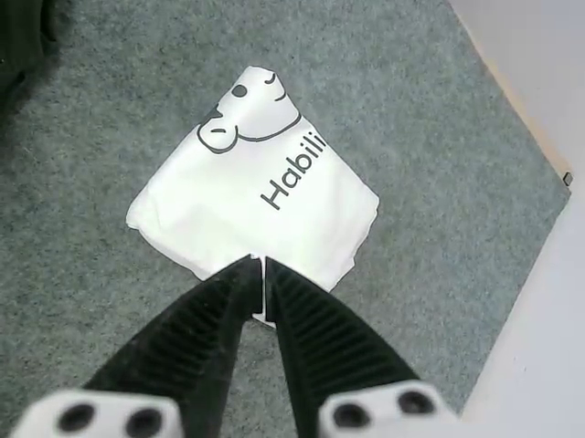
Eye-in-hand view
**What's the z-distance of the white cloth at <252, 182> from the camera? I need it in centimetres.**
29.7 centimetres.

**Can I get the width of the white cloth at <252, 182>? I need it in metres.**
Best guess: 0.165 metres.

